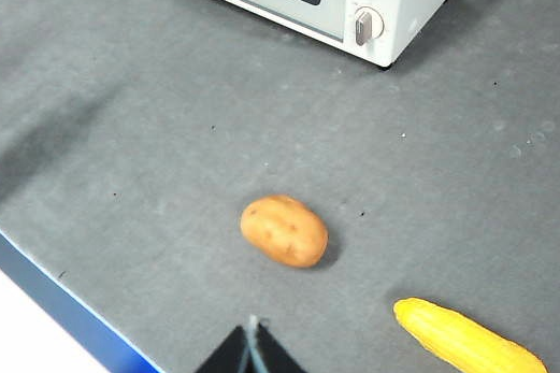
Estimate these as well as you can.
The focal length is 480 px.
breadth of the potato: 0.061 m
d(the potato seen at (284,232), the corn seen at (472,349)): 0.189 m
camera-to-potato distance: 0.459 m
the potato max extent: 0.090 m
